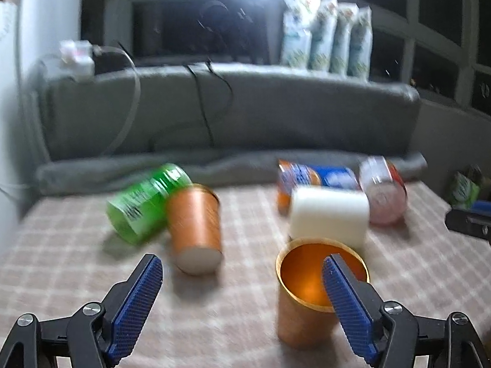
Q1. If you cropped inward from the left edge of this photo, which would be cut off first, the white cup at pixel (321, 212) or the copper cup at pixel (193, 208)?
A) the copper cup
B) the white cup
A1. A

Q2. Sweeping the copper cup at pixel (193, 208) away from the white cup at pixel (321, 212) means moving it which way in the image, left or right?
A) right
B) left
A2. B

